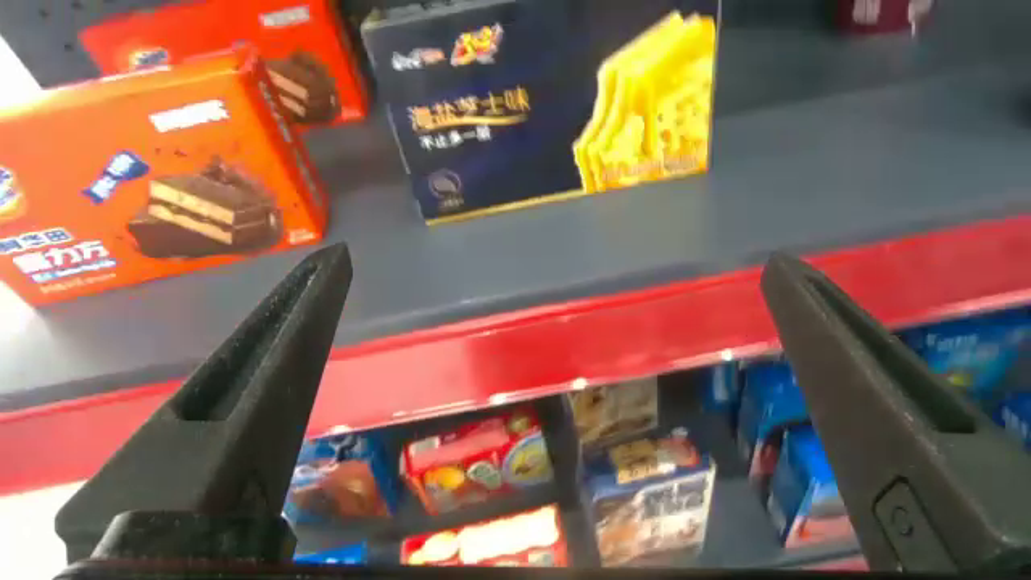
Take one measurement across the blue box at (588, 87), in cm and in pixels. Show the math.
Physical size ≈ 15.8 cm
Opposite edges: (389, 118), (715, 68)
Size in pixels = sqrt((715 - 389)^2 + (118 - 68)^2) = 330 px
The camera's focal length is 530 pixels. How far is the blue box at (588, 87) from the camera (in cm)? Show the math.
Distance from the camera = focal length * physical size / size in pixels = 530 * 15.8 / 330 = 25.4 cm
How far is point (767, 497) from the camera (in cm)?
54.9
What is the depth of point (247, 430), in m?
0.08
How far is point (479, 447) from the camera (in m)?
0.56
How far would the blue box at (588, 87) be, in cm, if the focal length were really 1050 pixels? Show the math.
Distance from the camera = focal length * physical size / size in pixels = 1050 * 15.8 / 330 = 50.3 cm
